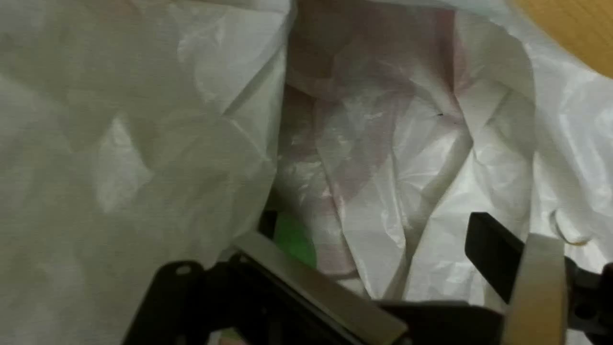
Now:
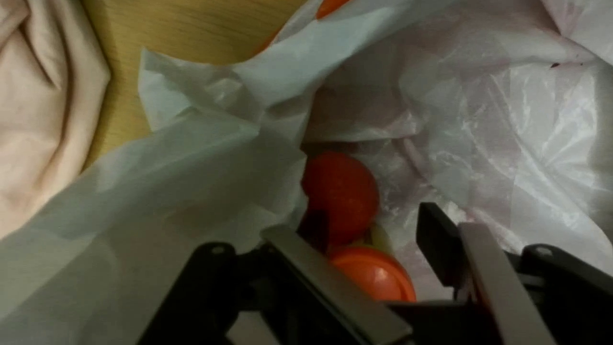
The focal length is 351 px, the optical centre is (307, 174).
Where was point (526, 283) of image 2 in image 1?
on the gripper
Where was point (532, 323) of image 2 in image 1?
on the gripper
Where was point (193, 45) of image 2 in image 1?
out of view
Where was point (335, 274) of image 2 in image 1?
on the gripper
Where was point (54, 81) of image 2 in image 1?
out of view
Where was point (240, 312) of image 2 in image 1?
on the gripper
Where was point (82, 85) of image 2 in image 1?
out of view
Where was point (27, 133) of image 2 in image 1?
out of view
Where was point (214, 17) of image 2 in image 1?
out of view
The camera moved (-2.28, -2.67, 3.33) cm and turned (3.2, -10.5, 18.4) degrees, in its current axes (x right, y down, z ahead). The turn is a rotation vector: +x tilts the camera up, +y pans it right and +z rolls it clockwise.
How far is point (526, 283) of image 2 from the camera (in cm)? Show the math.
Match in image 1: it moves with the camera, so can't triangulate
Estimated depth ≈ 11.1 cm
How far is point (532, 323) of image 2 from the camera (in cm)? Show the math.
Match in image 1: it moves with the camera, so can't triangulate
Estimated depth ≈ 7.4 cm
